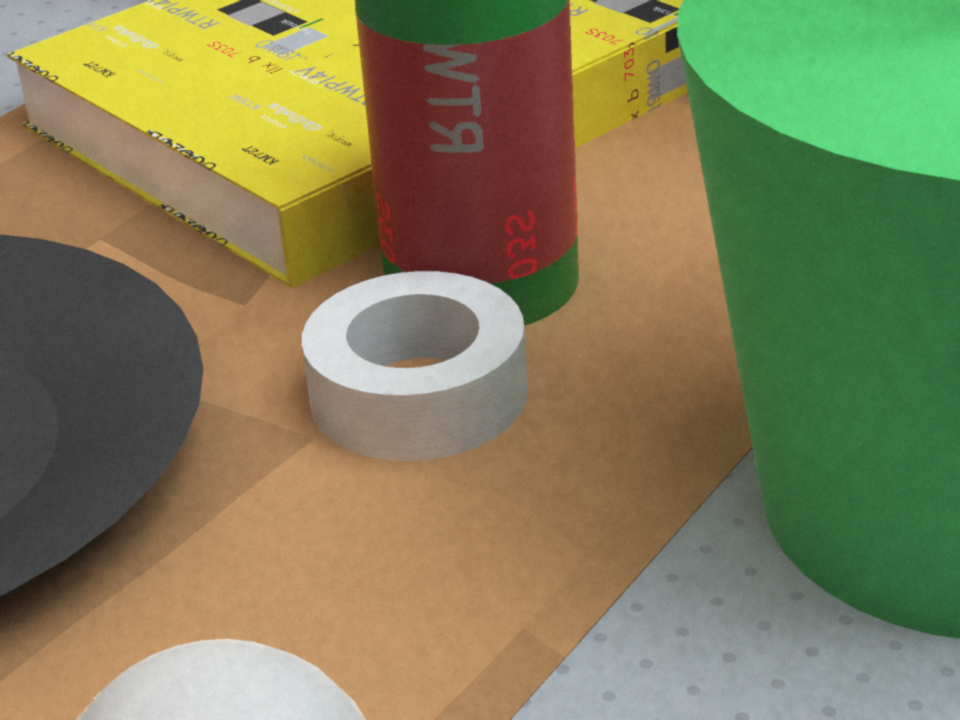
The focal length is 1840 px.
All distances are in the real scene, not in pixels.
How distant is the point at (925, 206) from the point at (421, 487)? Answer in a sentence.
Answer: Between the point at (421, 487) and the point at (925, 206), the distance is 15.8 cm.
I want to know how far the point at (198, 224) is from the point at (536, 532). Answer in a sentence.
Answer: distance from the point at (198, 224) to the point at (536, 532) is roughly 17.0 cm
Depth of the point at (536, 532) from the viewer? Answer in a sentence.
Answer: Judging by eye, the point at (536, 532) is 40.6 cm from the camera.
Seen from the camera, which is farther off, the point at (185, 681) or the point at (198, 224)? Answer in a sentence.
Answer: Given the point at (185, 681) and the point at (198, 224), the farther one from the lens is the point at (198, 224).
